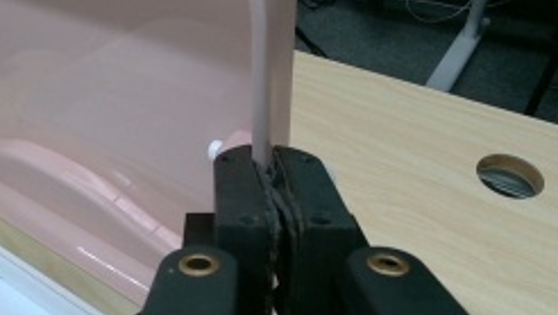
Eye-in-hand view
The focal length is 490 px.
camera to the spot at (x=497, y=234) longer than camera to the spot at (x=85, y=248)? Write 1 for yes and 0 for no. -> 1
How far off is the spot at (x=264, y=223) from whoever took this picture? I need it in millimeters. No need to be exact. Just the number. -> 78
How far is the spot at (x=416, y=173) from me, looking through this camera? I need it in millimeters. No need to be exact. Just the number. -> 421
Tell me how far into the scene the spot at (x=266, y=64) sits, measured from the camera. I need it in millimeters. No need to be exact. Just the number. -> 86
what depth is the spot at (x=513, y=55) at
I need it in millimeters. No need to be exact. Just the number. -> 1675
how far is the spot at (x=264, y=223) from the spot at (x=266, y=64) in real life
I need it in millimeters. No need to be exact. Just the number. -> 28
